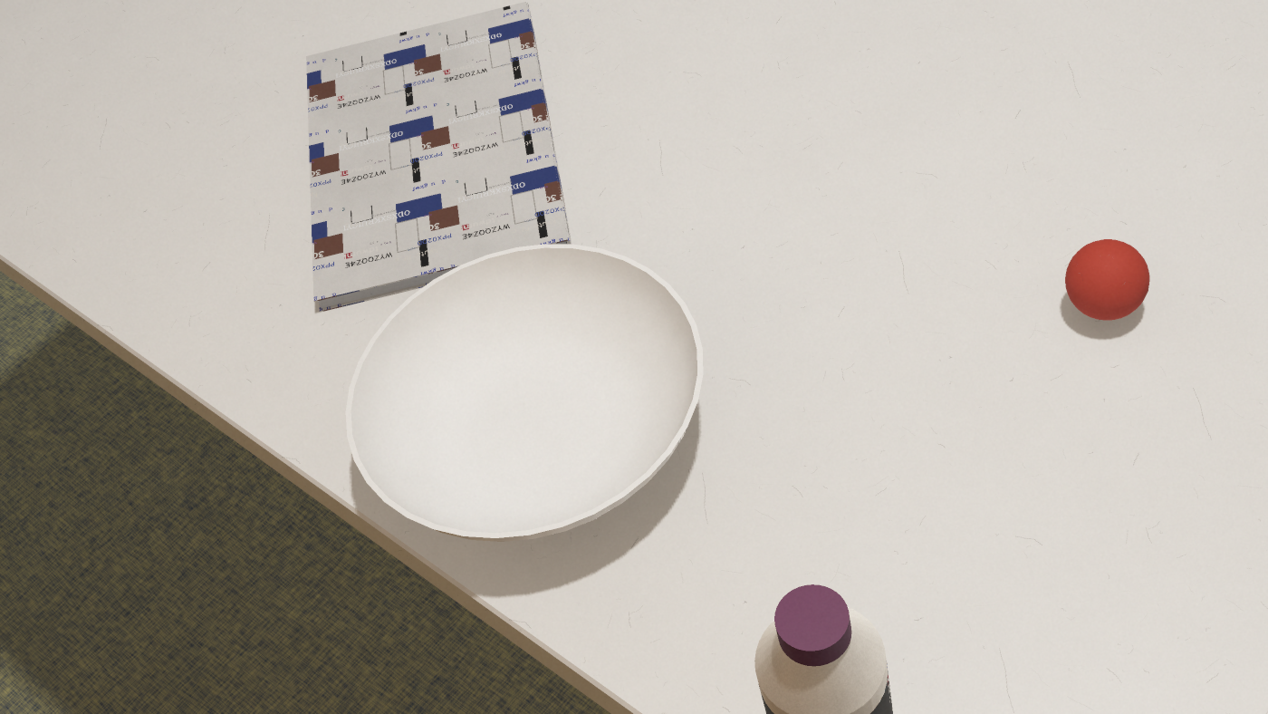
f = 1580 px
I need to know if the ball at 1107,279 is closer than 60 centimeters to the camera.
No.

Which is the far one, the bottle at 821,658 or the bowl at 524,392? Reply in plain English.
Between the bowl at 524,392 and the bottle at 821,658, the one that lies farther from the camera is the bowl.

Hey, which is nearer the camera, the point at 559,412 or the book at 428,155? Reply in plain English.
Of the point at 559,412 and the book at 428,155, the shallower in depth is the point at 559,412.

